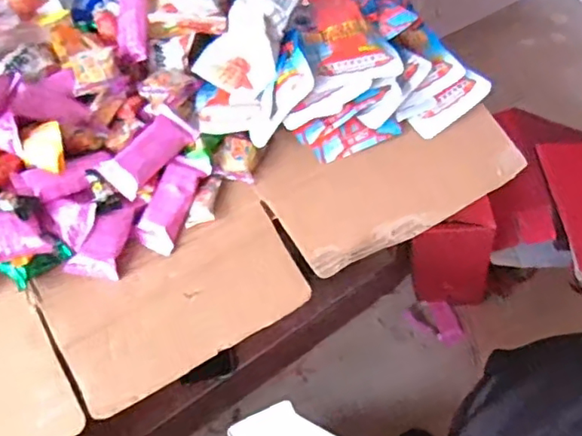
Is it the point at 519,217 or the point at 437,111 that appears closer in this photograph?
the point at 437,111

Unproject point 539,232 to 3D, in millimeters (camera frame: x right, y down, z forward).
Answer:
(413, 24, 909)

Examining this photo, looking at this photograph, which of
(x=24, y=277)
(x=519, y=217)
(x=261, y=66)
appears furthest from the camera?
(x=519, y=217)

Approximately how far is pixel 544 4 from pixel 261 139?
1147mm

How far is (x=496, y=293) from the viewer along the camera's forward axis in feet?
3.230

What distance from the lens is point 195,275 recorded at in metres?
0.560

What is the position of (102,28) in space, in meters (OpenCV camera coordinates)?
(-0.209, -0.213, 0.664)

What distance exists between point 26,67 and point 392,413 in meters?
0.754

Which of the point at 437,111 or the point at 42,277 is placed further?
the point at 437,111

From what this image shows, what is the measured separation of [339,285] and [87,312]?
44.6 centimetres

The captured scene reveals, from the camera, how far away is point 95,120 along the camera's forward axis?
58.2cm

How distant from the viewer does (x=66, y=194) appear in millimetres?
559

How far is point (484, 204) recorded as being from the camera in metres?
0.813

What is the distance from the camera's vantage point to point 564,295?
97.7cm

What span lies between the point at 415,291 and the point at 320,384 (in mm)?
232

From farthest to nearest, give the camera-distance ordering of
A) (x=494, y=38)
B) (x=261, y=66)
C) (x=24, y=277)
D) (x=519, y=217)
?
(x=494, y=38) → (x=519, y=217) → (x=261, y=66) → (x=24, y=277)

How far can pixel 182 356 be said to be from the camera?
1.751 feet

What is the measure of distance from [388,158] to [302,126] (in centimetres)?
10.1

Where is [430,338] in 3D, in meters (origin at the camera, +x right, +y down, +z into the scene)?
(0.242, 0.209, 0.970)

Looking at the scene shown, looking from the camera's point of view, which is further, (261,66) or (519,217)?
(519,217)

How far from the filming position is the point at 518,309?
98.4 cm

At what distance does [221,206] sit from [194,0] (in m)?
0.220

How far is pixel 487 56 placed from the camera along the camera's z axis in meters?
1.501
